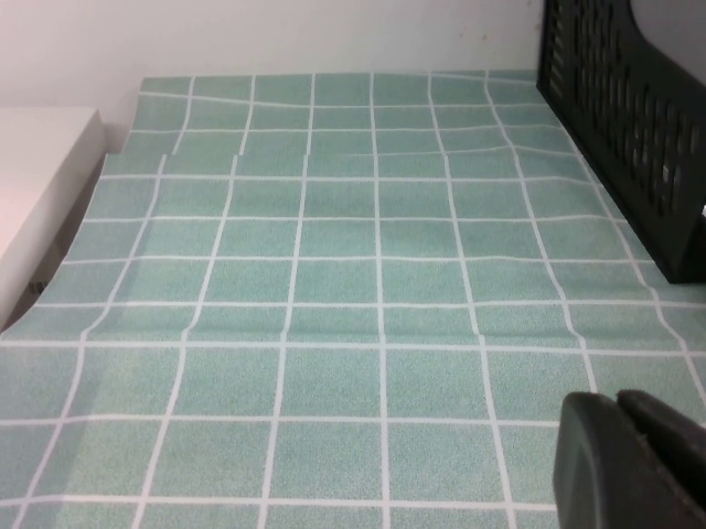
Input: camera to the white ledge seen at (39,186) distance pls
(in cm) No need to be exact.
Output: 47 cm
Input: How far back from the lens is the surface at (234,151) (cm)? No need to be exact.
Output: 50 cm
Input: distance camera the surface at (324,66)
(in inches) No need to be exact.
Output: 23 in
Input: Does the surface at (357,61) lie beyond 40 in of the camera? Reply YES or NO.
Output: NO
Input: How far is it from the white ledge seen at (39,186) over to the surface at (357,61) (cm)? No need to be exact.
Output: 28 cm
